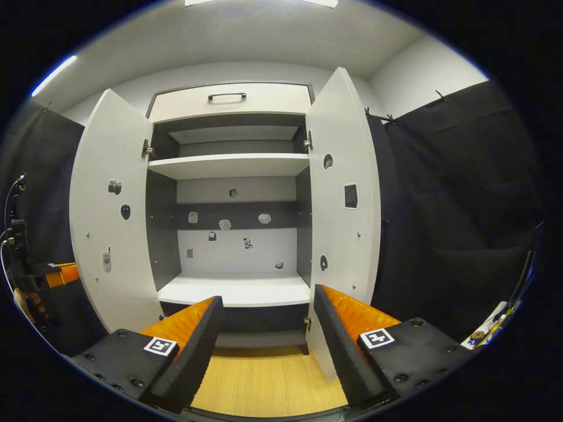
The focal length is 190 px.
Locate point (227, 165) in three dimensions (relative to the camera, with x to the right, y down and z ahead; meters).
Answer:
(-0.159, -0.155, 0.527)

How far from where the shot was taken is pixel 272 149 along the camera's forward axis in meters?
0.771

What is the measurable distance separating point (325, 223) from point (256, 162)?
272mm

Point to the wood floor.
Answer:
(265,381)

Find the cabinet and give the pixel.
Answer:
[231, 176]

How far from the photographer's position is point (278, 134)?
0.689 m

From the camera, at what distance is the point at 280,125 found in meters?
0.583

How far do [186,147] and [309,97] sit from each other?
55.8 centimetres

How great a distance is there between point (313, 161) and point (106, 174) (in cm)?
50.0

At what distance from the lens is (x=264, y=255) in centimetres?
79.0

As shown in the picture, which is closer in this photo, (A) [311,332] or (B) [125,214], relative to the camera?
(B) [125,214]

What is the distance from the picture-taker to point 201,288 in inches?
21.87

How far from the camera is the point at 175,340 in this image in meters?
0.066

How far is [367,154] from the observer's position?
0.805 ft

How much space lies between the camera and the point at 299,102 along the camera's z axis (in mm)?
500

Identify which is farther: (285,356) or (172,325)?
(285,356)

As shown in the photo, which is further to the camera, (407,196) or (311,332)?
(407,196)

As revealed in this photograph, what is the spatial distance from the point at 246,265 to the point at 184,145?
666 mm

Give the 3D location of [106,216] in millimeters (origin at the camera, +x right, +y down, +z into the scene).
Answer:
(-349, 10, 254)
